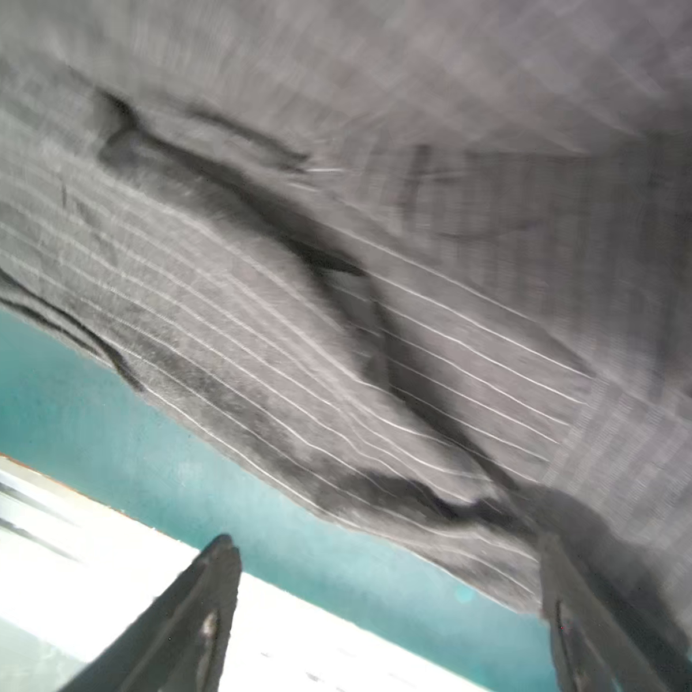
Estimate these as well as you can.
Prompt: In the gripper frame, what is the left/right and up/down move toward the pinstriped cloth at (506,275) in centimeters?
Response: 6.1 centimeters to the right and 3.1 centimeters up.

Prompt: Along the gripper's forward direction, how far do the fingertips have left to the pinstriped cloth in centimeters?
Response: 10.6 centimeters.

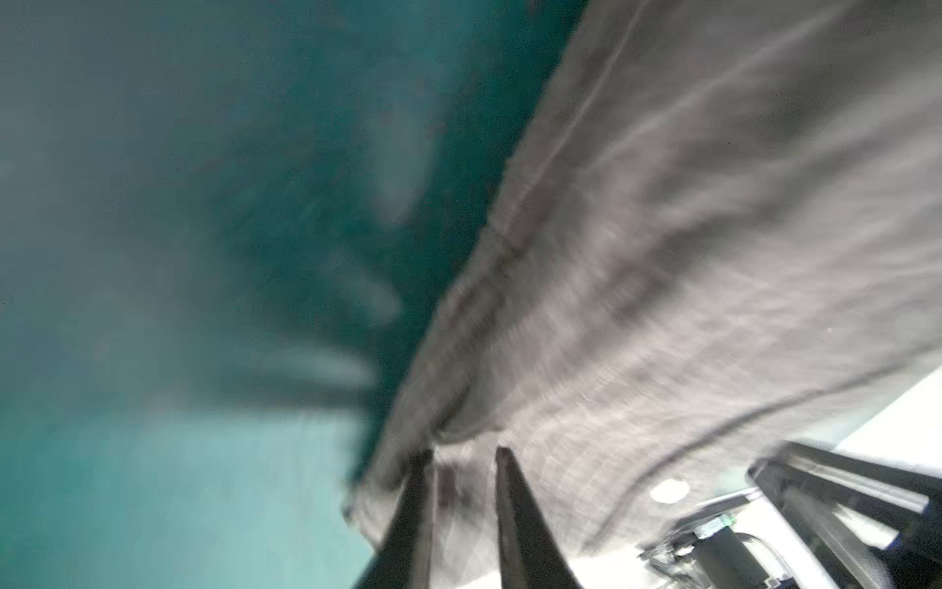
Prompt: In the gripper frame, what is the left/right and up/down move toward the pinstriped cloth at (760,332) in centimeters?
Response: 8.0 centimeters to the right and 3.9 centimeters up.

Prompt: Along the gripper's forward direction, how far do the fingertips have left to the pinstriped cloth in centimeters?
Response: 1.2 centimeters.

